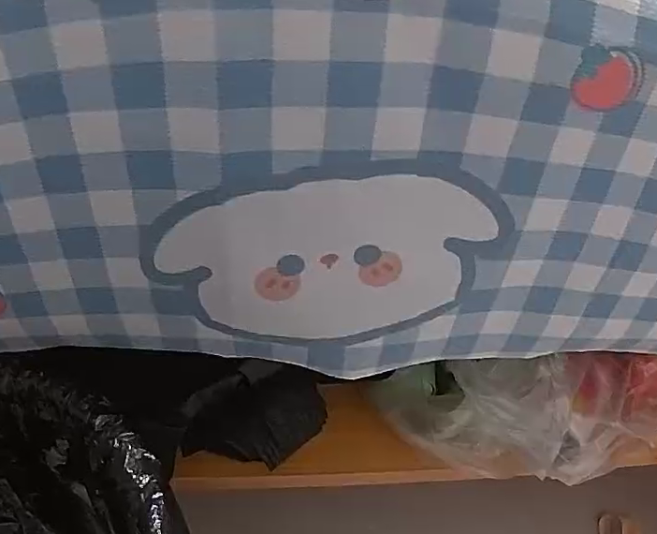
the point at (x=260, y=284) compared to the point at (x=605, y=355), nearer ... The point at (x=260, y=284)
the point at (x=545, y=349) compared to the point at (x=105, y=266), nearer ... The point at (x=105, y=266)
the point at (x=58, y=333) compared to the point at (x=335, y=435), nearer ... The point at (x=58, y=333)
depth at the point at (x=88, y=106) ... 15.1 centimetres
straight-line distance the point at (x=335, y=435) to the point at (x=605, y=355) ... 17.9 centimetres
